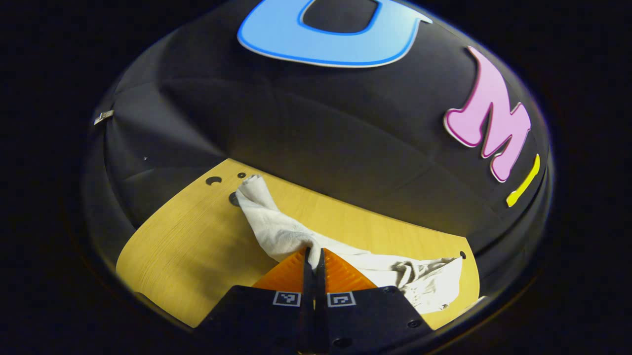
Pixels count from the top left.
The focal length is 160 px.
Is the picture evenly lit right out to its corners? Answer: No, the corners are almost completely black around a rounded, wide-angle view.
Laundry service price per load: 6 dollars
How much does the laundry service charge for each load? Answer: 6 dollars
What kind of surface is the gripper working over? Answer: It is a light yellowish-brown, wood-look board or tabletop with a few dark holes in it.
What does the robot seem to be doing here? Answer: It seems to be gripping or handling a piece of pale fabric.
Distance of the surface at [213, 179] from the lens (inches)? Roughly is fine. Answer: 14 inches.
